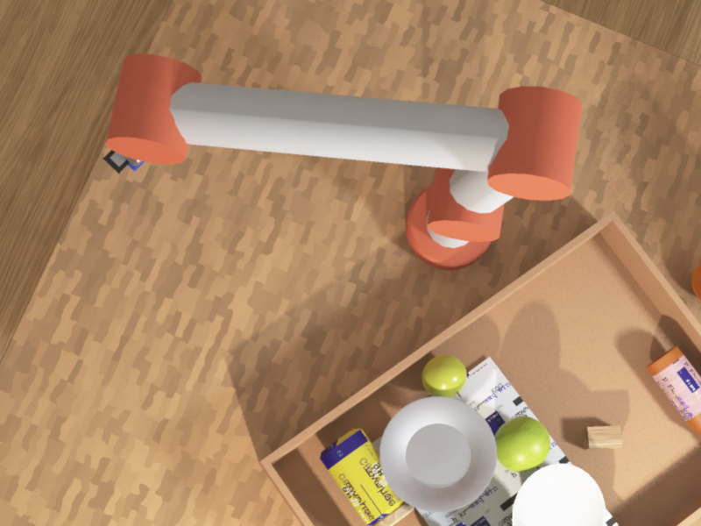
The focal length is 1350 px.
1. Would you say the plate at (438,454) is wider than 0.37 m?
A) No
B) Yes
A
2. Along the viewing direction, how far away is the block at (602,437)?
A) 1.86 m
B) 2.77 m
A
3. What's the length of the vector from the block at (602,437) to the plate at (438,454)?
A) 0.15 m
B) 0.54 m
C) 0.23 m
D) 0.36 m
C
